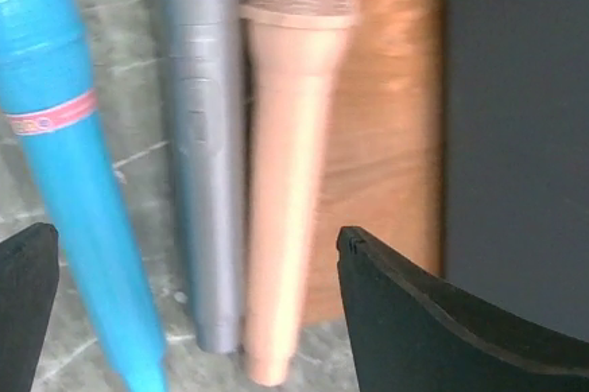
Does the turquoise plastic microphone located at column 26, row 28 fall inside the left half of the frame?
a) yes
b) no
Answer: a
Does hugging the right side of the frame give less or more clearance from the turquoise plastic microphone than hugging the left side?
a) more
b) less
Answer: a
